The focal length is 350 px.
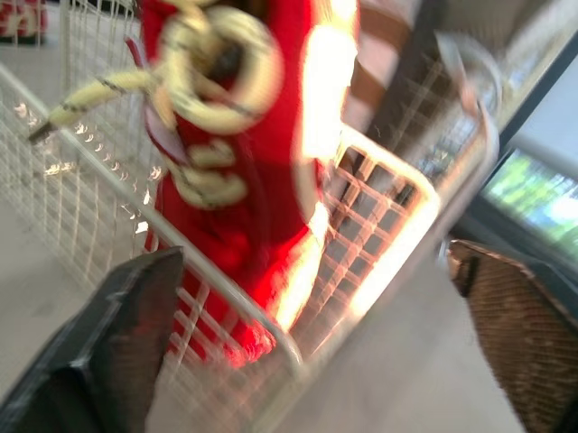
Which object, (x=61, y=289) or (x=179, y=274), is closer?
(x=179, y=274)

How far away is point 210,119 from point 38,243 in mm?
184

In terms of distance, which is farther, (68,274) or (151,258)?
(68,274)

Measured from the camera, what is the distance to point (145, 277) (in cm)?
7.6

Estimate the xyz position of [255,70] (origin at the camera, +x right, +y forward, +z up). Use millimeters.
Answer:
(-8, 82, 35)

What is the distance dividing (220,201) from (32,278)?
144mm

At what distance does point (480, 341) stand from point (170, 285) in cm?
7.9

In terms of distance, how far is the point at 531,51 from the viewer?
0.158 metres

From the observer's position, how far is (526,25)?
6.30 inches

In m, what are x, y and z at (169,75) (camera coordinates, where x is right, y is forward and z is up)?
(-0.028, 0.082, 0.034)

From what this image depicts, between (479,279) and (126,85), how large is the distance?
0.336ft

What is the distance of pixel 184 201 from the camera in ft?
0.404

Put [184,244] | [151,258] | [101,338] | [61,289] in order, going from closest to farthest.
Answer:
1. [101,338]
2. [151,258]
3. [184,244]
4. [61,289]

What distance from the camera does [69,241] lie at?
213 mm

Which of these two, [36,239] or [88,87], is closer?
[88,87]

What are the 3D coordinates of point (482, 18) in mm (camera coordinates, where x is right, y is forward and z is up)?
(85, 154, 89)

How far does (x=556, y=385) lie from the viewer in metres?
0.063

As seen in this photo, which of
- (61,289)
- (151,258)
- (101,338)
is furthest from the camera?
(61,289)

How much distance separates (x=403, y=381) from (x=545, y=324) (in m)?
0.166

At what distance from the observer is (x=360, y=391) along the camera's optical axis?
0.196 metres

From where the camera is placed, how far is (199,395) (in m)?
0.165

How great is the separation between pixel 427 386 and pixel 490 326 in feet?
0.508

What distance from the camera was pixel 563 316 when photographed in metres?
0.062
